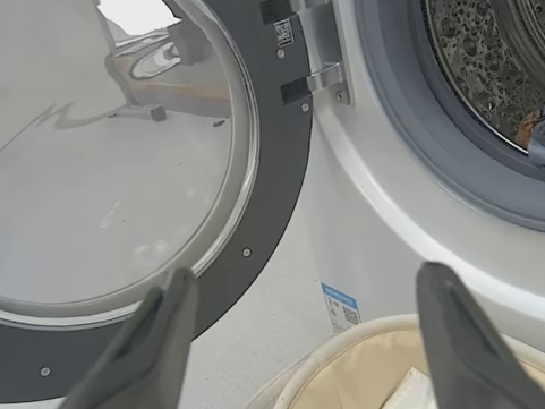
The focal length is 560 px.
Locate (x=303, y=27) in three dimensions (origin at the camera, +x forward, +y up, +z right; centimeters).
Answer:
(50.6, 16.0, 2.7)

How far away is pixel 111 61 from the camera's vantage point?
1.418 ft

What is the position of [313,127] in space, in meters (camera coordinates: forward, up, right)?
(0.598, 0.082, 0.043)

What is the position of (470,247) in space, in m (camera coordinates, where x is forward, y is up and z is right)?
(0.520, -0.041, 0.187)

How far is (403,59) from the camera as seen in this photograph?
1.619 ft

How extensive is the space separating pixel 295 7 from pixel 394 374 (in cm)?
37.5

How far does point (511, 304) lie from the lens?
48.7 centimetres

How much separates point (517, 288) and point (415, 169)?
143 millimetres

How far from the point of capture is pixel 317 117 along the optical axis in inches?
22.98

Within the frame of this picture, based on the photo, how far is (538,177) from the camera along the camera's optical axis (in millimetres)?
483

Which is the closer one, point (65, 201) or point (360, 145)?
point (65, 201)

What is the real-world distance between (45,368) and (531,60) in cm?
67.1

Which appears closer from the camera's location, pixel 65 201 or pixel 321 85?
pixel 65 201

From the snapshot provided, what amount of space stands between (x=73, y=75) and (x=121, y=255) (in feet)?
0.51

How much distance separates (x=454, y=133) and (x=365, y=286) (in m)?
0.23

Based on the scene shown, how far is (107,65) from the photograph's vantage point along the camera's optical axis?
431 mm

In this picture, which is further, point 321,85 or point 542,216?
point 321,85

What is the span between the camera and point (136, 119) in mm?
457

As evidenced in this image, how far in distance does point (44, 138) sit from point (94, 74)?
0.06 meters

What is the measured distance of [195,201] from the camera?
50.5cm

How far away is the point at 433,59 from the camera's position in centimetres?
50.1
